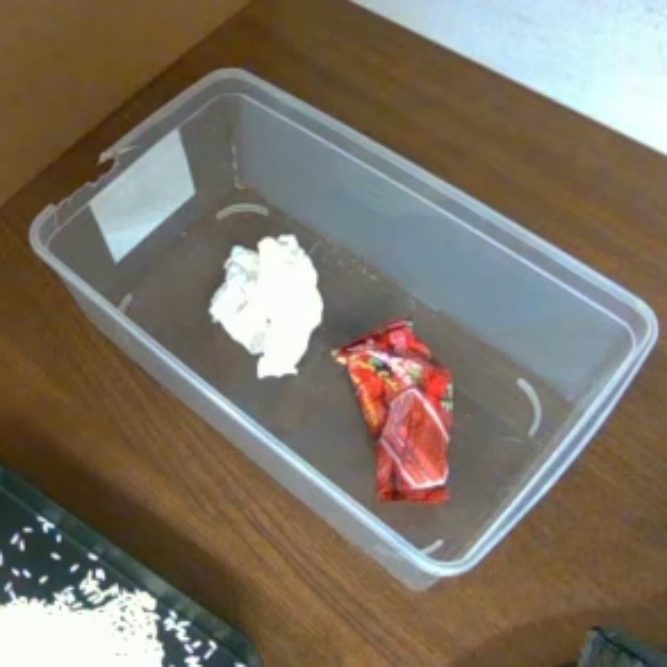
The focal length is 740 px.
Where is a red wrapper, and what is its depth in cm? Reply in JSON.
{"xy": [399, 381], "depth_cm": 44.1}
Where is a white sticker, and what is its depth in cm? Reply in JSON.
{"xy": [153, 187], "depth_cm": 50.7}
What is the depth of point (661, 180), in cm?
52.8
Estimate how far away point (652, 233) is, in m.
0.509
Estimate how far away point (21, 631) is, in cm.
42.9
